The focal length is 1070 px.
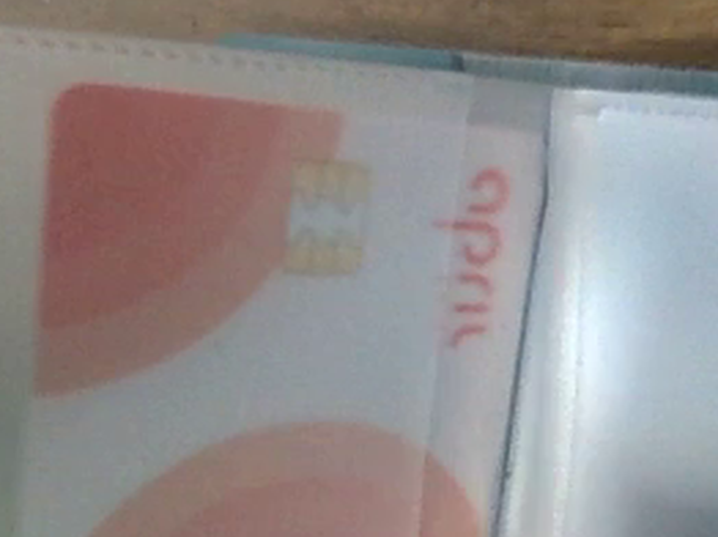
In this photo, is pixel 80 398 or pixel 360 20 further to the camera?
pixel 360 20

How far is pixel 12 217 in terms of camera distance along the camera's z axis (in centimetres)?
9.3

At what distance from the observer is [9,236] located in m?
0.093

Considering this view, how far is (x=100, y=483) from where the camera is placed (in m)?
0.099

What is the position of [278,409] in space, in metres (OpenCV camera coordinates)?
(-0.008, 0.014, 0.104)

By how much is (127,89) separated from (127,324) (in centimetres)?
2.1

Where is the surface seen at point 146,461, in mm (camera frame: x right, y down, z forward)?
(-19, 18, 100)

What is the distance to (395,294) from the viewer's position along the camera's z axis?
107 millimetres

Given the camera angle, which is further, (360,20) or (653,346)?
(360,20)

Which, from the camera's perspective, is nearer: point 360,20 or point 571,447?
point 571,447

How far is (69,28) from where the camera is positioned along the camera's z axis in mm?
254

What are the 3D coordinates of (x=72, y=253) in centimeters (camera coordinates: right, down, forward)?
(-2.4, -0.1, 9.5)

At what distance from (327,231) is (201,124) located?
16mm

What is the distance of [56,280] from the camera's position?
3.74 inches

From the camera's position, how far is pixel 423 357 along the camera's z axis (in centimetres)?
11.0

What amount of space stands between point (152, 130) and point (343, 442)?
36mm

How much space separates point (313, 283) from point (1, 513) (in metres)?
0.034

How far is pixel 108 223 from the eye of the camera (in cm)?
9.6

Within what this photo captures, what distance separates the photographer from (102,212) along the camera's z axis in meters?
0.095
